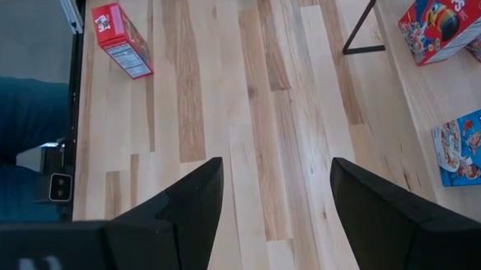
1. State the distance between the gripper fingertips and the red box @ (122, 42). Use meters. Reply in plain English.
From the end effector fingertips to the red box @ (122, 42) it is 0.399 meters.
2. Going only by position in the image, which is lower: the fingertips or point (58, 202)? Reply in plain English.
In the image, point (58, 202) appears lower than the fingertips.
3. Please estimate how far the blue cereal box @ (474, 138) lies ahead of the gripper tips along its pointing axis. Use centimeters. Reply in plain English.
Counting only the direction the gripper points, the blue cereal box @ (474, 138) is ahead of the jaw tips by 14.8 centimeters.
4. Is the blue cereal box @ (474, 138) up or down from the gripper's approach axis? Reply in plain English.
In the gripper's frame, pointing straight at the blue cereal box @ (474, 138) requires the gripper to move down.
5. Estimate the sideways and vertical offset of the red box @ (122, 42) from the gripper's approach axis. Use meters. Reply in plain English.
To line the gripper up with the red box @ (122, 42) in its own frame, it should move 0.216 meters left and 0.031 meters up.
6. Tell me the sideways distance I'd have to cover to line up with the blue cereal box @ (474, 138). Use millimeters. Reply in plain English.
For the fingers to line up with the blue cereal box @ (474, 138), the hand should shift 213 millimeters right.
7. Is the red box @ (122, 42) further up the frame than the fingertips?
Yes.
